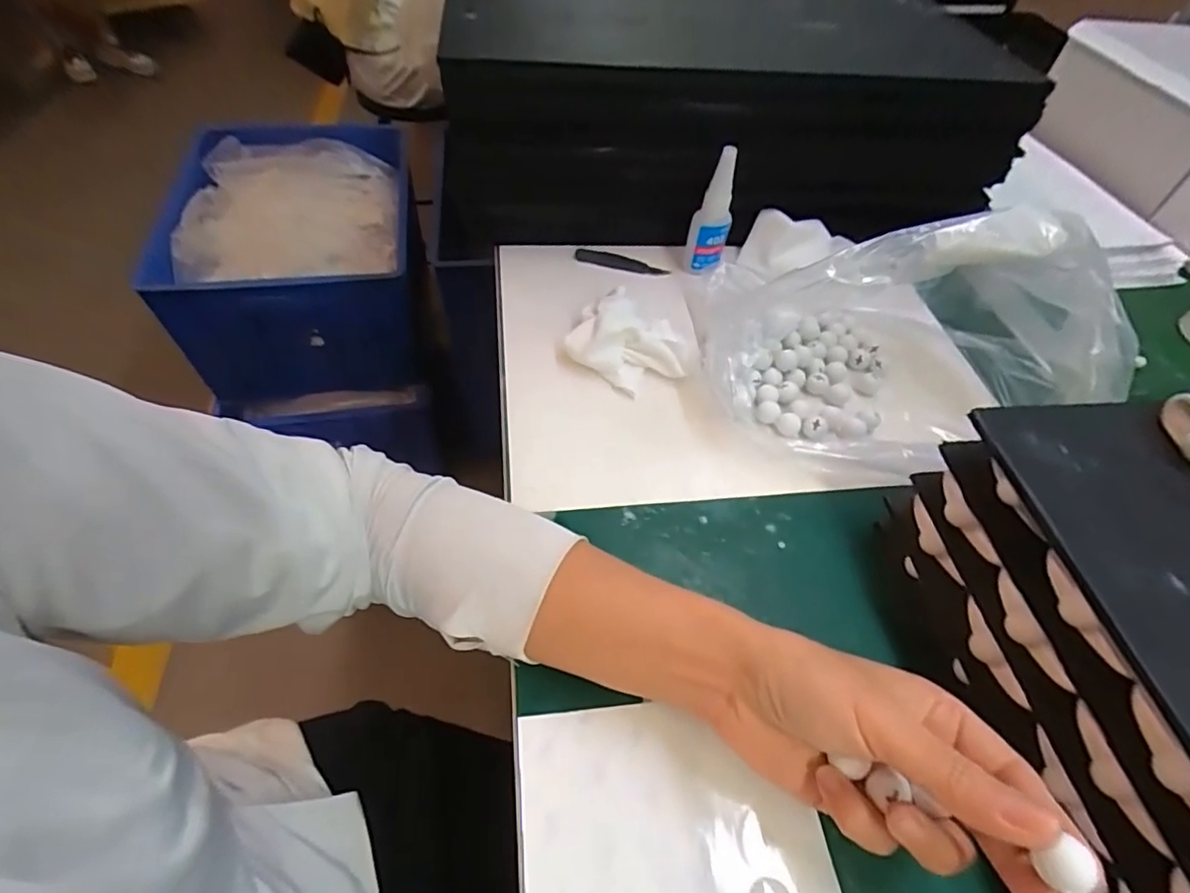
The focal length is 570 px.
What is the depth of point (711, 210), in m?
0.46
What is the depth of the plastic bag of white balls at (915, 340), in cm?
39.9
